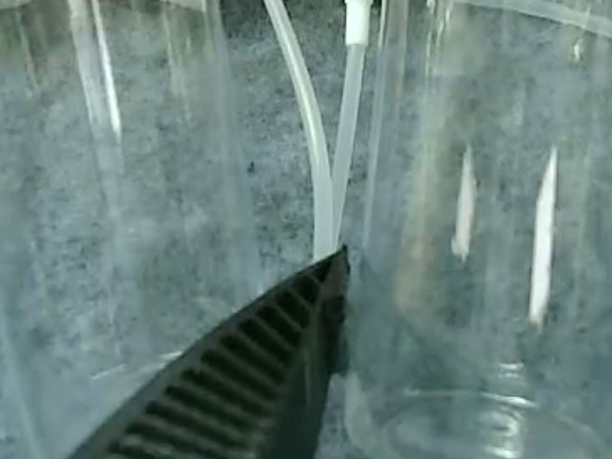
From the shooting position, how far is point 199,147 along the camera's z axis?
0.503 ft

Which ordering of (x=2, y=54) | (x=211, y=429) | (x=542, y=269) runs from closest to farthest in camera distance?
(x=211, y=429) < (x=542, y=269) < (x=2, y=54)

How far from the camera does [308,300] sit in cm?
12.3

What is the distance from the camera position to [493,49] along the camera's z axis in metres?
0.13

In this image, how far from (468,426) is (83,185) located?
91 mm

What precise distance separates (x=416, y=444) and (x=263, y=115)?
6.7 centimetres

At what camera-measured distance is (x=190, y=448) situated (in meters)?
0.09

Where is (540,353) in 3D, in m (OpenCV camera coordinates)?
(0.039, 0.021, 0.125)

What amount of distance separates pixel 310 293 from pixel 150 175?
0.05 meters

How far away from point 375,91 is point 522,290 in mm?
45

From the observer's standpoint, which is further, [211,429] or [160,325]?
[160,325]

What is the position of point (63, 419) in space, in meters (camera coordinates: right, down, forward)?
(-0.049, 0.038, 0.163)

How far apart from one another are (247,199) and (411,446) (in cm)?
5.5

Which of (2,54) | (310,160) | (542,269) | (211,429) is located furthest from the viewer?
(2,54)

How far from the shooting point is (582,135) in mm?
124

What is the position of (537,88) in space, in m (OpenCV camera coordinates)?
(0.039, -0.024, 0.124)

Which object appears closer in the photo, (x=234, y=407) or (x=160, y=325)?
(x=234, y=407)

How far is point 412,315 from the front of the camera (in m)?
0.13

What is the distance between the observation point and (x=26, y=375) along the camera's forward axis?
0.17 meters

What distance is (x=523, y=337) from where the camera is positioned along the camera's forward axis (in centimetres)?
12.5

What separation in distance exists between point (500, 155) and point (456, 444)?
4.8 centimetres

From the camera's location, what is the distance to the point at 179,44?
0.15 m

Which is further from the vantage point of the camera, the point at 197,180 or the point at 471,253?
the point at 197,180
